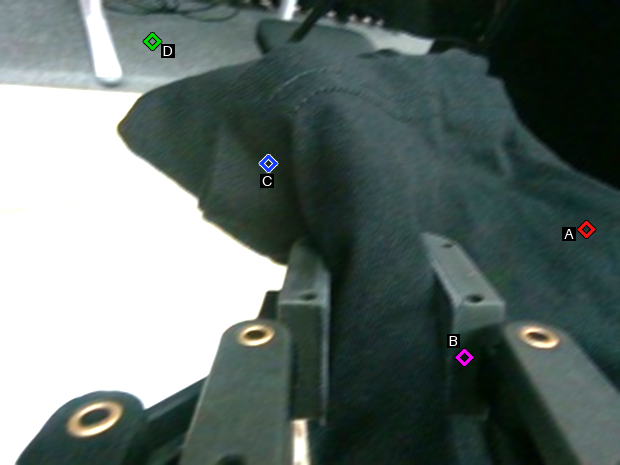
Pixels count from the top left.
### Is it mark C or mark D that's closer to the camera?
Mark C is closest.

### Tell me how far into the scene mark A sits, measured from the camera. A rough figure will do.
Around 15 cm.

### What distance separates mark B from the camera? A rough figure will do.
Approximately 7 cm.

